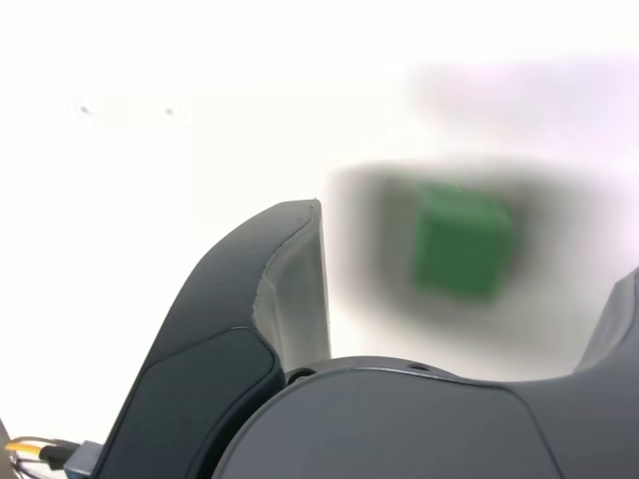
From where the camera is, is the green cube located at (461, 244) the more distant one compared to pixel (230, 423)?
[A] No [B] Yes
B
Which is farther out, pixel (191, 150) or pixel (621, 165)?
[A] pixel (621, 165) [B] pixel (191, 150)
B
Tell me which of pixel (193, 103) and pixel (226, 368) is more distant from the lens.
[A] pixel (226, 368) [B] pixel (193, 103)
B
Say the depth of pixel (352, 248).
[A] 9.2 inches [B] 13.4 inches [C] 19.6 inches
A
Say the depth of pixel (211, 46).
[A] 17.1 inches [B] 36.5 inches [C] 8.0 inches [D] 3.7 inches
C
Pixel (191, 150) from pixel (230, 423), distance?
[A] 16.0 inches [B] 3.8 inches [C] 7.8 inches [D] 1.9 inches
C
